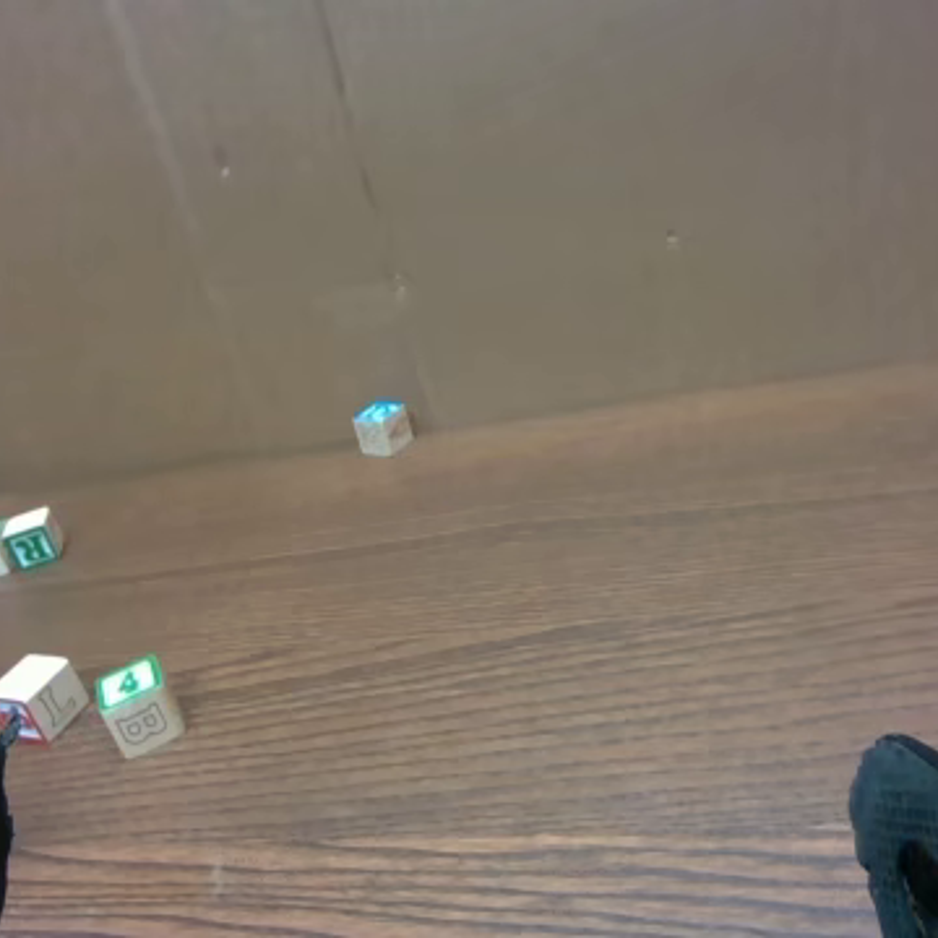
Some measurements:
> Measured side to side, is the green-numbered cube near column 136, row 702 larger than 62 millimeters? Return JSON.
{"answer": false}
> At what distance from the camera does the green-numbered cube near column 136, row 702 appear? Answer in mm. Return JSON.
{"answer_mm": 382}
